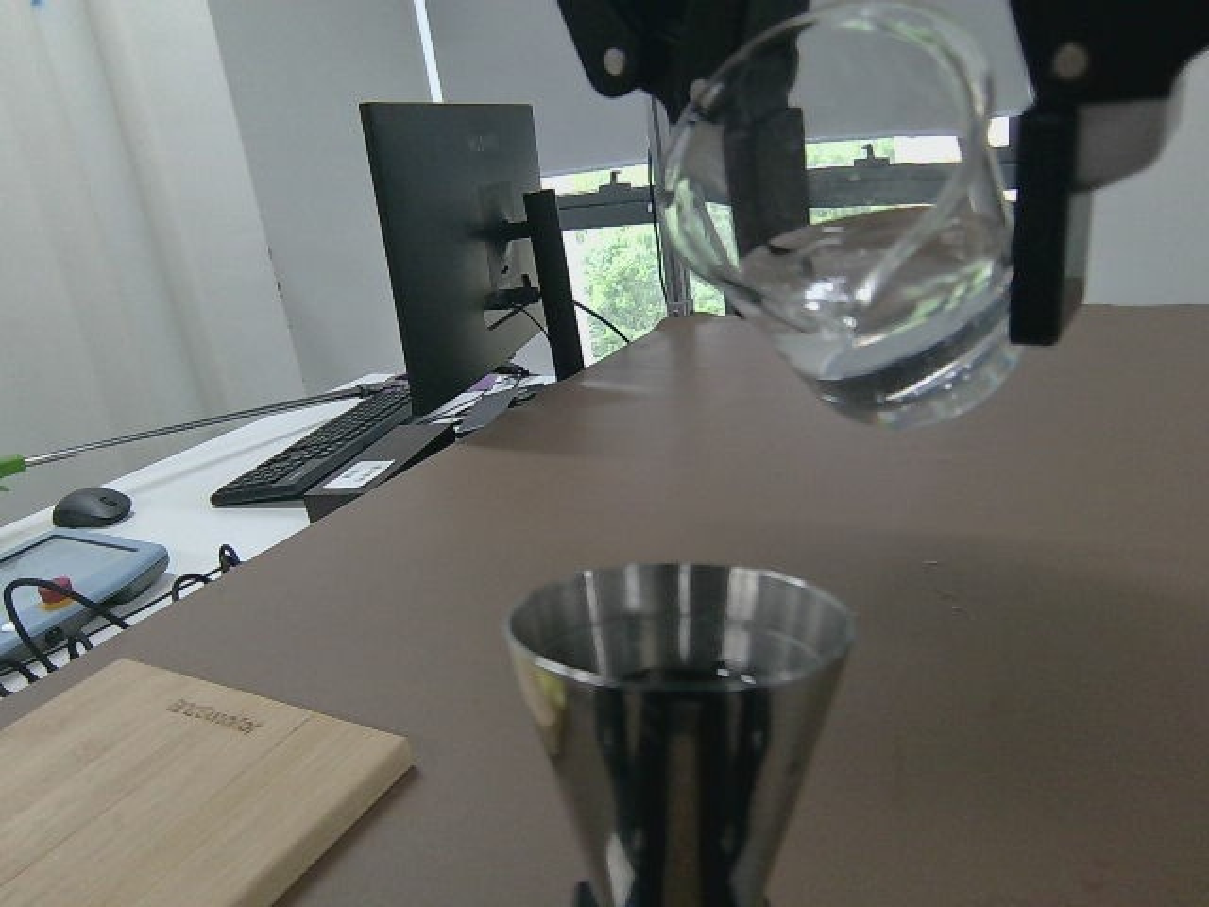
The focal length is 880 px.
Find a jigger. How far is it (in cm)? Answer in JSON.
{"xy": [681, 690], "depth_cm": 9.5}
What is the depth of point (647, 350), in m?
1.208
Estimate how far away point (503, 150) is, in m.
1.156
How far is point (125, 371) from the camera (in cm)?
247.6
